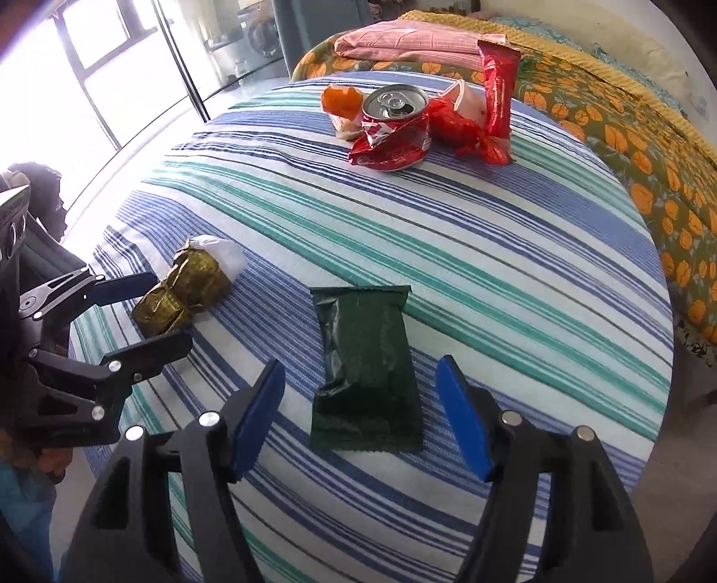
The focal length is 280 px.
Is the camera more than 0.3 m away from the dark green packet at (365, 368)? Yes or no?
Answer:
No.
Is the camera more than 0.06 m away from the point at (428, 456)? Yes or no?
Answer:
Yes.
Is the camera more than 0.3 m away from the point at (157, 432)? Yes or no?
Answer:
No.
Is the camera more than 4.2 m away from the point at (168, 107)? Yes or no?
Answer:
No.
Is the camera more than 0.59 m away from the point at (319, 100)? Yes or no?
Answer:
No.
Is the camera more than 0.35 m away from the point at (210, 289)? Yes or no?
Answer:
No.
